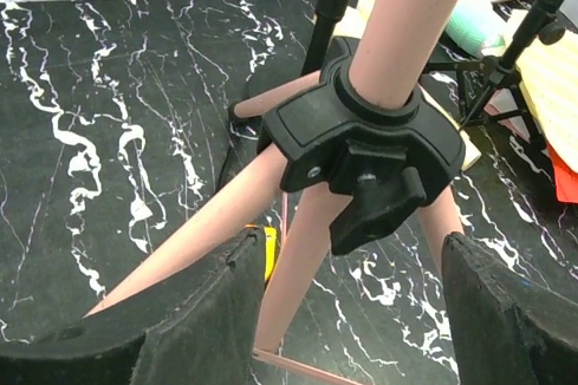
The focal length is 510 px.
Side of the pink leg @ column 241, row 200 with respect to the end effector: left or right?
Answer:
Left.
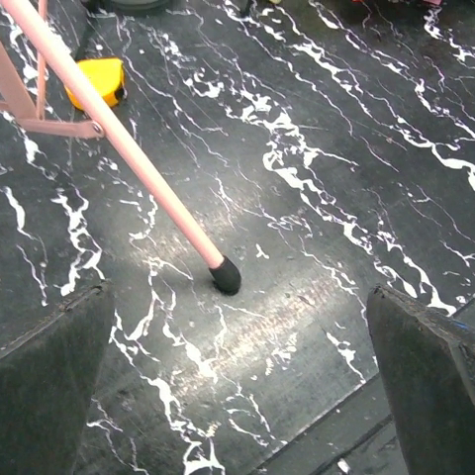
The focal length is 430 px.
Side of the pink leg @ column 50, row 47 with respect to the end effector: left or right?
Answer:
Left.
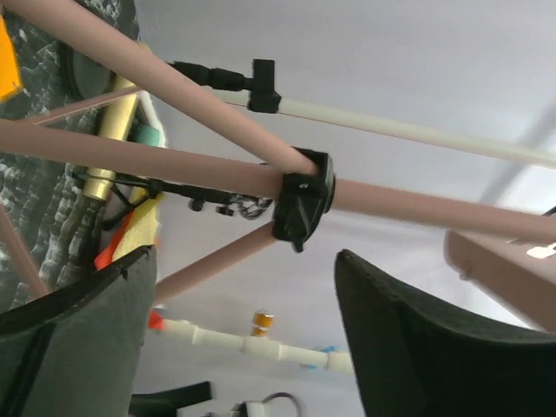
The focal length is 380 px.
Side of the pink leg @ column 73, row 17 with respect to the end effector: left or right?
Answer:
Left.
